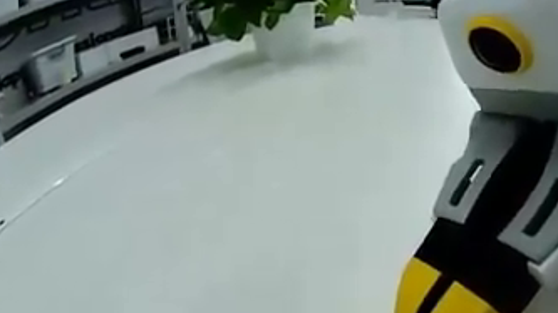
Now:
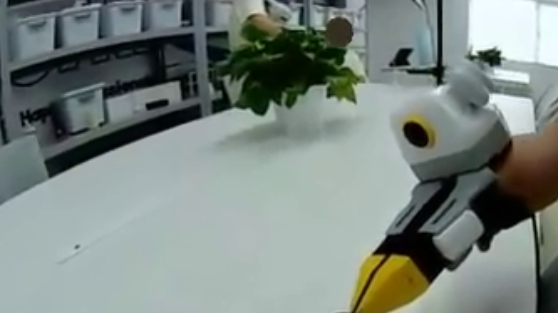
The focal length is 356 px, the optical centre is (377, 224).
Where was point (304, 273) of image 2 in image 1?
[287, 248]
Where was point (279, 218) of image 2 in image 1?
[251, 159]
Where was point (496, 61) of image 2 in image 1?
out of view
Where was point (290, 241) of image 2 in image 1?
[266, 193]
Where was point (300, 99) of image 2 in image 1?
[284, 19]
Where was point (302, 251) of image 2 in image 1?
[284, 209]
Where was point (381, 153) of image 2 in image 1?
[386, 75]
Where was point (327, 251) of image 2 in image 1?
[324, 208]
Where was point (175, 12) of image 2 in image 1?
out of view
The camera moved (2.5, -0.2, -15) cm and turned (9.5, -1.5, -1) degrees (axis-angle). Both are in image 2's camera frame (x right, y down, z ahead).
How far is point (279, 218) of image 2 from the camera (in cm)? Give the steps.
Match in image 1: (251, 159)
Lens distortion: too large to triangulate
Depth: about 47.7 cm
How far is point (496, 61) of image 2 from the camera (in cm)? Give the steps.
Match in image 1: out of view, so can't triangulate
Depth: about 369.6 cm
